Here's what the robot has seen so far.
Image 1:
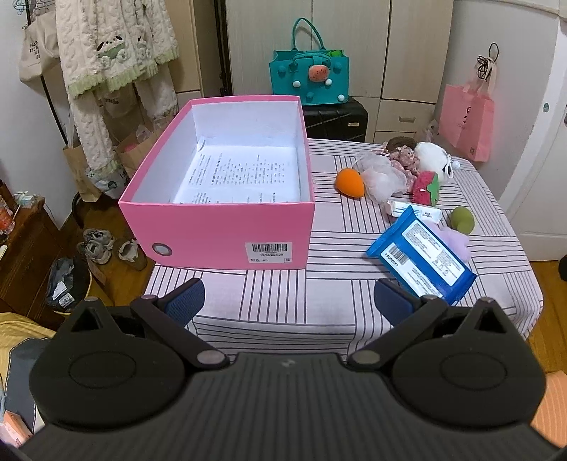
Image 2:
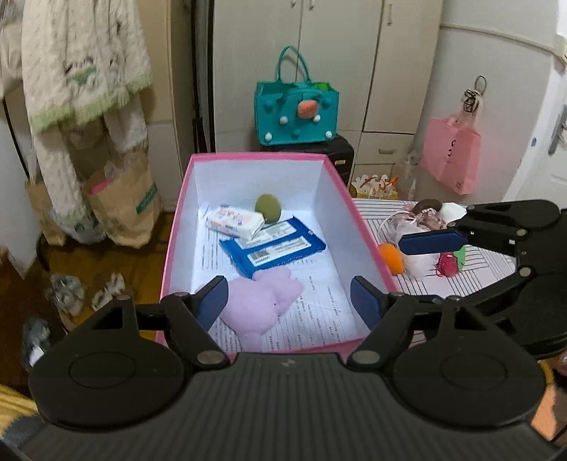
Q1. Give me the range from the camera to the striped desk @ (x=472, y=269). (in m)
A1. 0.380 m

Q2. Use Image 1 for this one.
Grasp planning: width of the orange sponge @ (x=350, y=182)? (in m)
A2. 0.048 m

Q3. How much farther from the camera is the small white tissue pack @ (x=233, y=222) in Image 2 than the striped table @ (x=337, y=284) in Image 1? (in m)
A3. 0.075 m

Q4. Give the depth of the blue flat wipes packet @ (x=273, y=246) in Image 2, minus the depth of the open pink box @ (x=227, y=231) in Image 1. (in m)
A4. 0.102 m

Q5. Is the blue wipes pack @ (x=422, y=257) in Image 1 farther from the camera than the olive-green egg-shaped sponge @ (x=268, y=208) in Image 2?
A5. nope

